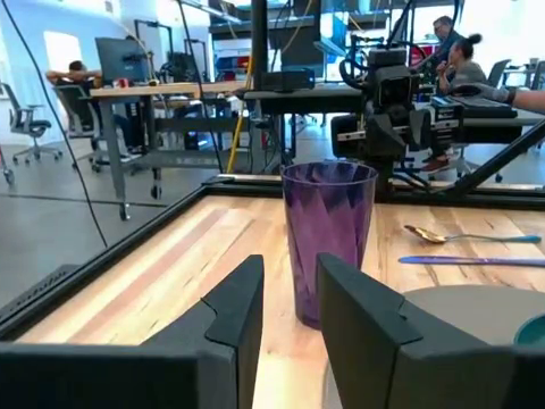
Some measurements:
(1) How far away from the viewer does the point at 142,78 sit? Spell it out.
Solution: three hundred twenty-seven centimetres
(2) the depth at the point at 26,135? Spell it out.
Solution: four hundred fifty-six centimetres
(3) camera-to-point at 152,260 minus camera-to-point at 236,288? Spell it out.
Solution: forty-five centimetres
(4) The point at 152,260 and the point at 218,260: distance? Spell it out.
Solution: ten centimetres
